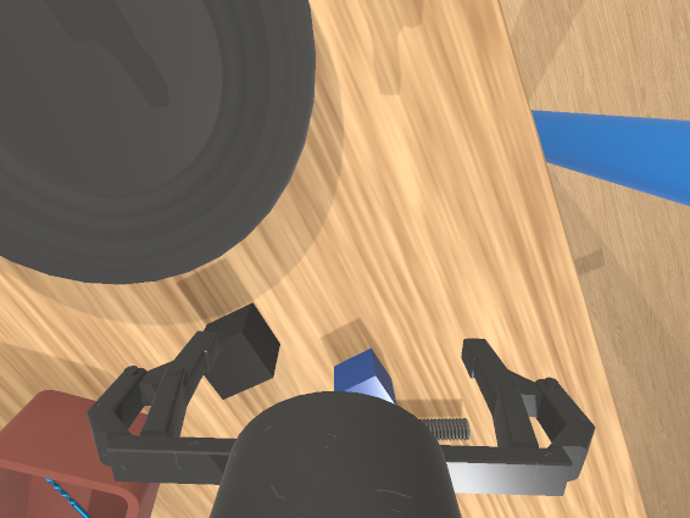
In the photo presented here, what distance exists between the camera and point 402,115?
238mm

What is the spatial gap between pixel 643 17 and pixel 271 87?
111.7 centimetres

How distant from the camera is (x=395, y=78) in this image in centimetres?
23.1

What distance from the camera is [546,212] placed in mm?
264

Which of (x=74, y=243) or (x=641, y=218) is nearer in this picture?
(x=74, y=243)

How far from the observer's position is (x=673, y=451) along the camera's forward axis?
1442 mm

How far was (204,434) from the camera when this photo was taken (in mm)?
324

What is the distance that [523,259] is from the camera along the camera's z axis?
27.5 cm

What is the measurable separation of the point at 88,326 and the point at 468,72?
0.300 m

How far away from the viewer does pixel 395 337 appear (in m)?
0.295

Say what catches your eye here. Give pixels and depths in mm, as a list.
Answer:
- cube (365,377): 273 mm
- plate (122,109): 228 mm
- bin (33,500): 342 mm

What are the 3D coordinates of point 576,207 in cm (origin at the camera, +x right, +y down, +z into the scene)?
(61.8, -13.8, 110.2)

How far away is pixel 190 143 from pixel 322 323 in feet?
0.481

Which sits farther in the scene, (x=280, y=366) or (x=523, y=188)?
(x=280, y=366)

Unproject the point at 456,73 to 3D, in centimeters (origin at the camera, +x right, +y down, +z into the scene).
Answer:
(6.3, -10.6, 23.1)

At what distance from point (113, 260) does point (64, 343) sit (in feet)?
0.313

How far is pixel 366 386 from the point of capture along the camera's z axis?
0.892 feet

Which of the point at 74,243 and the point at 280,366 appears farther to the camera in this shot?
the point at 280,366
